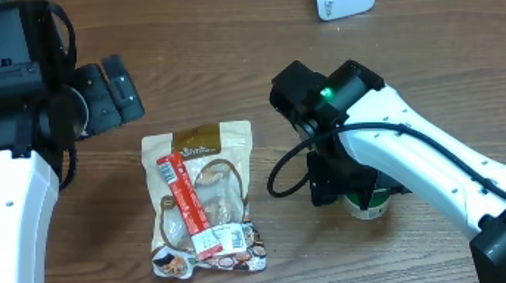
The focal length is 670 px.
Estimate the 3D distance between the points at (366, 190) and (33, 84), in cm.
37.9
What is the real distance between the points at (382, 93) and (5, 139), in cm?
30.8
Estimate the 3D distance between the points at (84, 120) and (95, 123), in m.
0.035
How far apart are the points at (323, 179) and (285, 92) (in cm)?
13.3
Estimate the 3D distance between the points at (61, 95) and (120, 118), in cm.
9.2
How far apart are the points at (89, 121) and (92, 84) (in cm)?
3.7
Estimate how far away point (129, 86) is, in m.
0.693
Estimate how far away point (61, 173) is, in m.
0.523
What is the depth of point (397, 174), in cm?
58.9
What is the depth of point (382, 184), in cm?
77.9
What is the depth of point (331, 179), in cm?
79.3
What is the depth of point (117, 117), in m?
0.676
